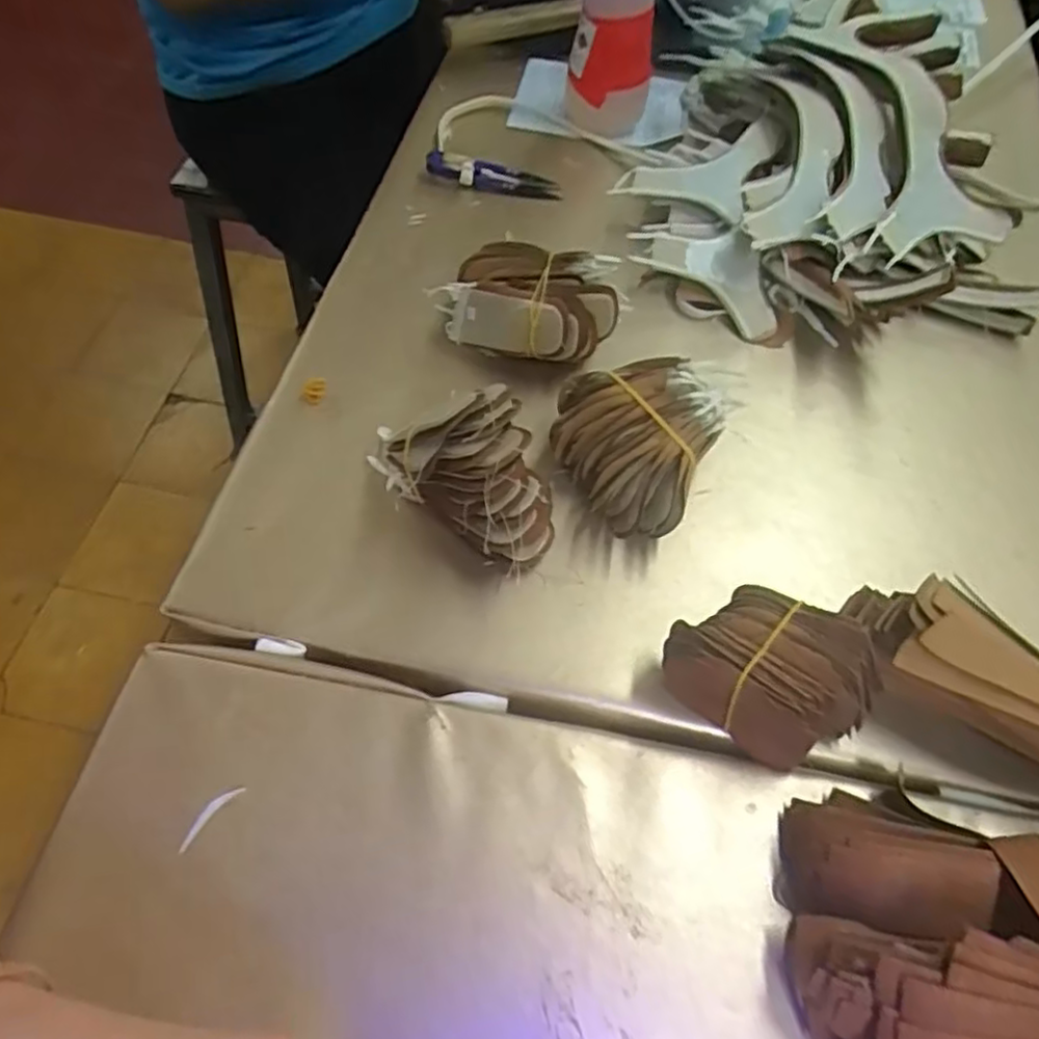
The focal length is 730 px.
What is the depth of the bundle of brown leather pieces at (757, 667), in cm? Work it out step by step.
Edges: (669, 630), (866, 717)
Actual size ≈ 9.5 cm
Size in pixels = √((866 − 669)² + (717 − 630)²) = 215 px
Depth = focal length × actual size / size in pixels = 730 × 9.5 / 215 = 32.3 cm
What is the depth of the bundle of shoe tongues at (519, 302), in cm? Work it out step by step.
Edges: (439, 289), (619, 316)
Actual size ≈ 10.9 cm
Size in pixels = √((619 − 439)² + (316 − 289)²) = 182 px
Depth = focal length × actual size / size in pixels = 730 × 10.9 / 182 = 43.7 cm
